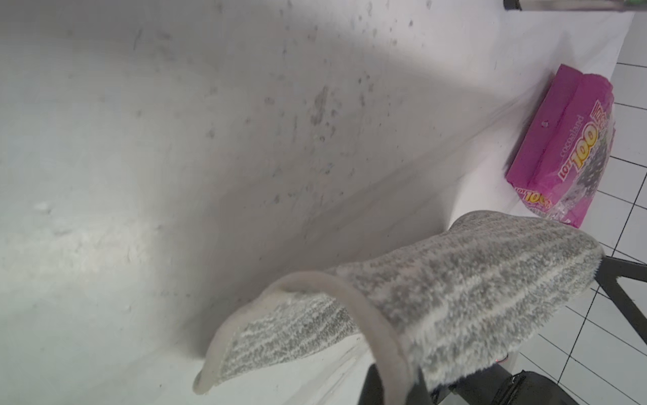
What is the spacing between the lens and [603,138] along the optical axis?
326 millimetres

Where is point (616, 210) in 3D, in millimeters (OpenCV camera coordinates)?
(488, 14, 502)

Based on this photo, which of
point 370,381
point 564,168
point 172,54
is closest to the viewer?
point 370,381

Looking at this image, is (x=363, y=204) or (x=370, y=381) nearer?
(x=370, y=381)

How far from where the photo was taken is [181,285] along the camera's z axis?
0.18m

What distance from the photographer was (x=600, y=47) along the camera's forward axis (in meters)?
0.40

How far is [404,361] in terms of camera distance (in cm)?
7.9

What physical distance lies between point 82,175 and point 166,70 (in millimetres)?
46

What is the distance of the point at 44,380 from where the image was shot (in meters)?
0.16

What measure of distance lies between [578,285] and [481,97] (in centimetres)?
15.5

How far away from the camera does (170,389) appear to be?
0.20m

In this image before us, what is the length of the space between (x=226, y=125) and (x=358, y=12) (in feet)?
0.29

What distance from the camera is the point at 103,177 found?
0.467ft

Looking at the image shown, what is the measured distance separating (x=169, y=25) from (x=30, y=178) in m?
0.07

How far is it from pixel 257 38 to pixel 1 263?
11.9cm

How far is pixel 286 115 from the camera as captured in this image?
174 mm

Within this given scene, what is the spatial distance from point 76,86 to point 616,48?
2.055 ft

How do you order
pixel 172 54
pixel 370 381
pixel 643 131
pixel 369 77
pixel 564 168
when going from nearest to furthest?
1. pixel 370 381
2. pixel 172 54
3. pixel 369 77
4. pixel 564 168
5. pixel 643 131

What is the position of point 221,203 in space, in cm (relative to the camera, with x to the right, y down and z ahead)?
(-4.7, 0.0, 17.5)

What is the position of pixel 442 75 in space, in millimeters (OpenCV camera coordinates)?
(86, -86, 231)

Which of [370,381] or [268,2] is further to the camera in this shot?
[268,2]

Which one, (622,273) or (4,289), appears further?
(622,273)

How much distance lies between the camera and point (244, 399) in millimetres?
243
